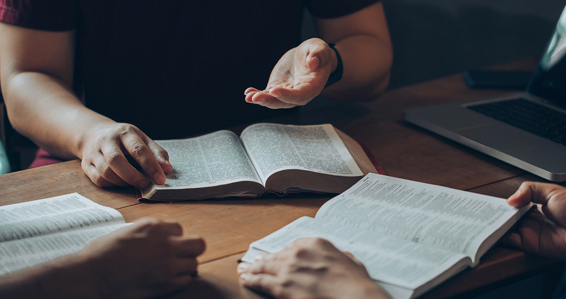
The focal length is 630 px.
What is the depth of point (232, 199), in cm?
72.8
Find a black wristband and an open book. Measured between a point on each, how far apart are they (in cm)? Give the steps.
Black wristband: at (337, 70), depth: about 90.1 cm
Open book: at (262, 162), depth: about 76.1 cm
Offset across the image: about 16.6 cm
Depth offset = 90.1 - 76.1 = 14.0 cm
Distance = sqrt(offset across the image^2 + depth offset^2) = sqrt(16.6^2 + 14.0^2) = 21.7 cm
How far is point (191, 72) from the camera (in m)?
1.019
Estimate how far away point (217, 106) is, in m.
1.064
